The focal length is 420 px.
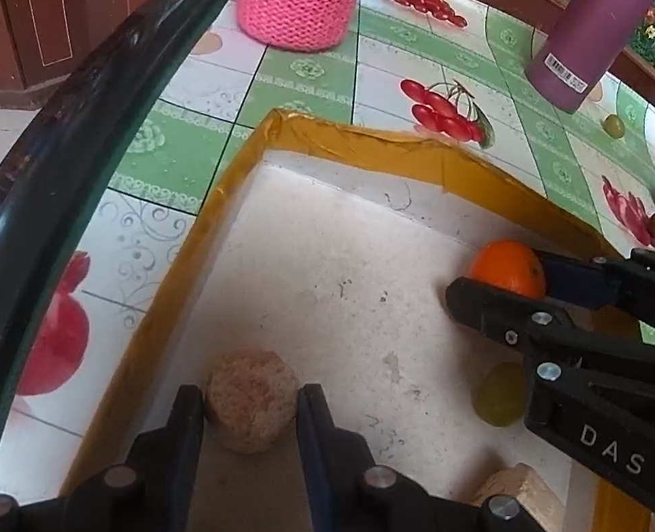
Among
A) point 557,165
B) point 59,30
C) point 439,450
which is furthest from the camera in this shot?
point 59,30

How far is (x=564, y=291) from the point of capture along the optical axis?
0.520 ft

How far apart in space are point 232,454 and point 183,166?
11.8 centimetres

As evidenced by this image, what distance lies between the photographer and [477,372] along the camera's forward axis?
0.16 meters

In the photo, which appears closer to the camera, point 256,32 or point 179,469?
point 179,469

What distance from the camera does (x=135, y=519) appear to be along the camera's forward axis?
59 millimetres

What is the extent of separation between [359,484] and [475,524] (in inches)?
1.02

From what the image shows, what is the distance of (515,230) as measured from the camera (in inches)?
6.92

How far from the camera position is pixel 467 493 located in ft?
0.44

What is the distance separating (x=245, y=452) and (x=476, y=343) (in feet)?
0.34

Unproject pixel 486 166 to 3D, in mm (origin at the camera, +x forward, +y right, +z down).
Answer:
(157, 65, -40)

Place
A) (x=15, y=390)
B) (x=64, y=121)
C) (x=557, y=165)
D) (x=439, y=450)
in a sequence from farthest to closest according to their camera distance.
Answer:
(x=557, y=165) → (x=64, y=121) → (x=439, y=450) → (x=15, y=390)

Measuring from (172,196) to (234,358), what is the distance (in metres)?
0.08

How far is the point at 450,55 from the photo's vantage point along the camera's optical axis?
307 millimetres

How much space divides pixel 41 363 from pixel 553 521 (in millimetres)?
178

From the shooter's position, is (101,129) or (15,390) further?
(101,129)

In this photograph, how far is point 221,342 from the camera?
0.14 metres

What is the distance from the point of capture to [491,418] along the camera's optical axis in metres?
0.14

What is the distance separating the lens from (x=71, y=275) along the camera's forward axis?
0.13 meters

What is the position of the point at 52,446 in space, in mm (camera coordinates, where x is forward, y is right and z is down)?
(102, -85, 57)

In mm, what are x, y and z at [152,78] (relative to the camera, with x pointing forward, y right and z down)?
(187, -86, -99)

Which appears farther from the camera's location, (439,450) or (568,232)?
(568,232)

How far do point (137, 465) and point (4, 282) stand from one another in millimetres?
91
